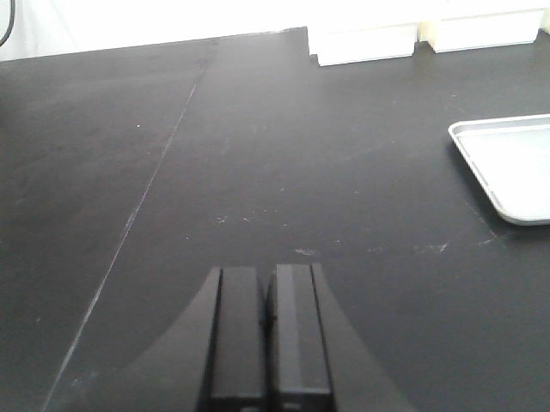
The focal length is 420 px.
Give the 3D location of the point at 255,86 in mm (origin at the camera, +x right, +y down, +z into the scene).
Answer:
(-16, -140, 574)

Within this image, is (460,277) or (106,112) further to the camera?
(106,112)

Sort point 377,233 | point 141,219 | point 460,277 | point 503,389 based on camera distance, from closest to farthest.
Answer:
point 503,389
point 460,277
point 377,233
point 141,219

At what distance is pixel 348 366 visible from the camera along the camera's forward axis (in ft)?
0.245

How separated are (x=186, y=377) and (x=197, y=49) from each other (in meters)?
0.735

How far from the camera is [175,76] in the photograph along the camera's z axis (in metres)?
0.646

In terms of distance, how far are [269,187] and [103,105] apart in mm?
331

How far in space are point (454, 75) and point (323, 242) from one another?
12.98 inches

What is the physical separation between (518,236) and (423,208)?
0.066m

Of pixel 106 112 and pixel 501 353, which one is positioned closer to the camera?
pixel 501 353

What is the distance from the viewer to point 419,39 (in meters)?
0.617

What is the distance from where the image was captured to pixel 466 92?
47.9 centimetres

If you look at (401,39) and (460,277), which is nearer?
(460,277)

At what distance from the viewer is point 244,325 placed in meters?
0.089

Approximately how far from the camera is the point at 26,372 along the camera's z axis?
25.5cm

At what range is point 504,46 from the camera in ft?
1.877

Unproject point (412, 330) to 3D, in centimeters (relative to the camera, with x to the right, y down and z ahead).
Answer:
(8.5, 8.3, 24.7)

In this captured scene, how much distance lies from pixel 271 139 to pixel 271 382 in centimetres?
38.4

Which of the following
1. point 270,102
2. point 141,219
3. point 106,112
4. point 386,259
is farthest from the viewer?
point 106,112

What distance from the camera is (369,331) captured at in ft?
0.819

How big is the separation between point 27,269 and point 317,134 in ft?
0.960

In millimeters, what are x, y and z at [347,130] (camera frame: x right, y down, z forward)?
(85, -61, 444)

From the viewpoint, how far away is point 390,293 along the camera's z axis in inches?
10.62
